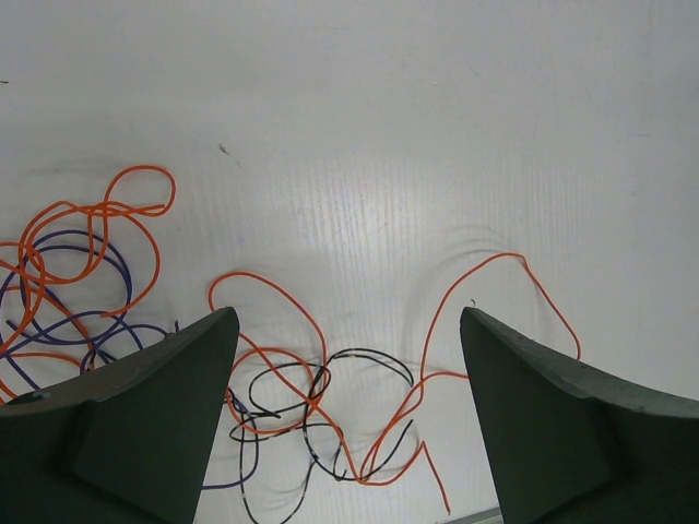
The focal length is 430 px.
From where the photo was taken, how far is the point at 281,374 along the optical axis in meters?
0.27

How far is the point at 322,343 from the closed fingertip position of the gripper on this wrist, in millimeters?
119

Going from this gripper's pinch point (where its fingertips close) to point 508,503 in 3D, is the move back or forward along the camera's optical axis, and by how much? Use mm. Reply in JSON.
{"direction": "back", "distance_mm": 45}

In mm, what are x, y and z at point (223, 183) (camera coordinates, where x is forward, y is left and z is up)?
(241, 63, 49)

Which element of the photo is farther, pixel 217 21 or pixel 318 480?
pixel 318 480

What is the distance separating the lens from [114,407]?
3.00 inches

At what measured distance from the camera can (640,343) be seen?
0.33 m

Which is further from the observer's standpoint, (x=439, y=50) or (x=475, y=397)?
(x=439, y=50)

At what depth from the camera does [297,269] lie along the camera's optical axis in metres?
0.26

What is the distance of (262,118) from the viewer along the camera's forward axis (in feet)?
0.79

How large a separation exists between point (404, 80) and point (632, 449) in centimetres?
24.4

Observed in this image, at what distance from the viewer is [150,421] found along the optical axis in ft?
0.29

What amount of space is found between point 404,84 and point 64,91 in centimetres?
18.3

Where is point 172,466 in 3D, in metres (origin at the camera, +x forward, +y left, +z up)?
(0.100, 0.037, -0.045)

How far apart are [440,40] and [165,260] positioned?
0.685 feet

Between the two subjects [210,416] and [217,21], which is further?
[217,21]

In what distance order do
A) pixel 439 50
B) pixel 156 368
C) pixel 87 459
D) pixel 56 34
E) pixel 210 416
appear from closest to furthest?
pixel 87 459, pixel 156 368, pixel 210 416, pixel 56 34, pixel 439 50

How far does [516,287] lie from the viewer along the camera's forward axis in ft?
0.97

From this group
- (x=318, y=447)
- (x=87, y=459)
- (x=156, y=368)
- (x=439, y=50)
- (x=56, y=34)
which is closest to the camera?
(x=87, y=459)

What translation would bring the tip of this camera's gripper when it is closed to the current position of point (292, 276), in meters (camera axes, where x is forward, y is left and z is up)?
(0.108, 0.024, 0.015)

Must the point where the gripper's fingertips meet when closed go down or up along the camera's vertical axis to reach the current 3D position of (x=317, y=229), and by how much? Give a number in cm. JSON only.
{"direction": "up", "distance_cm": 4.2}

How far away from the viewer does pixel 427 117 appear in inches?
10.36

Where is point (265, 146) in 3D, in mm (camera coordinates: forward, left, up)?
(244, 39, 71)

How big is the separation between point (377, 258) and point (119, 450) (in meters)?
0.20

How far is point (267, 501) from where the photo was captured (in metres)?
0.28

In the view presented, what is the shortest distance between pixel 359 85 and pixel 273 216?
9.3 cm

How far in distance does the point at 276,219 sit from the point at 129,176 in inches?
3.18
